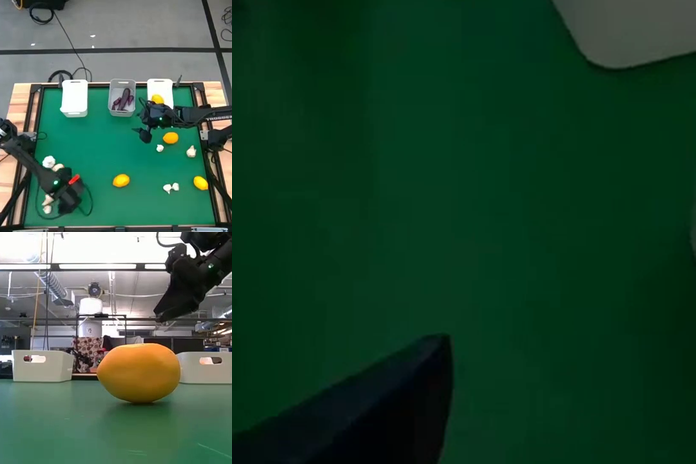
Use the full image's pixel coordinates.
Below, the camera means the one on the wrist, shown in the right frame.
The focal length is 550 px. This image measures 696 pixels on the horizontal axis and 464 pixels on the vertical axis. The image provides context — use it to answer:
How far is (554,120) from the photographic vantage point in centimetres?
34.6

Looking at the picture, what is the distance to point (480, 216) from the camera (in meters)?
0.311

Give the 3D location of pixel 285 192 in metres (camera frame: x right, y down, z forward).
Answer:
(-0.097, -0.021, 0.340)

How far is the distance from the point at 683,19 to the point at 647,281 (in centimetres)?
17.8

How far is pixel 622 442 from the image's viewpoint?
229 mm

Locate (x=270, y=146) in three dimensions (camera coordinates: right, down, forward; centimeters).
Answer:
(-11.2, -5.0, 36.3)

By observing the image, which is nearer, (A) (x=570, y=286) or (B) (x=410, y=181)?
(A) (x=570, y=286)

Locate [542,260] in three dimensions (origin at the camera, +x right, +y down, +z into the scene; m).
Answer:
(0.042, 0.015, 0.289)

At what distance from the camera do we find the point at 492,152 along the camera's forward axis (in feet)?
1.105

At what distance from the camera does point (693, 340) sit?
0.249 meters

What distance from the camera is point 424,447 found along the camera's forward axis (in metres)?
0.093

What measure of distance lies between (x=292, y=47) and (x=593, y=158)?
0.747 feet

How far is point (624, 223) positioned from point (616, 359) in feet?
0.262

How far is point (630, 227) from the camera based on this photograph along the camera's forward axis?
0.292 m

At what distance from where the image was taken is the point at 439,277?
0.292m

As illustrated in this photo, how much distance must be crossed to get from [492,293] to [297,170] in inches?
5.66

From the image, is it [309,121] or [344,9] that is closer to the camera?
[309,121]

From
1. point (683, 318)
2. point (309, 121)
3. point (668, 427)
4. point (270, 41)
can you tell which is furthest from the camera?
point (270, 41)

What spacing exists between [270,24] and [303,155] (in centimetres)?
13.4

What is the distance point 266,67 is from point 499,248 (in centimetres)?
21.8

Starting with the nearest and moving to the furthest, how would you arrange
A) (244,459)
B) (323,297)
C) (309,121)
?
(244,459) → (323,297) → (309,121)

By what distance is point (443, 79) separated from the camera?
38.0 cm

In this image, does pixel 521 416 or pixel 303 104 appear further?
pixel 303 104
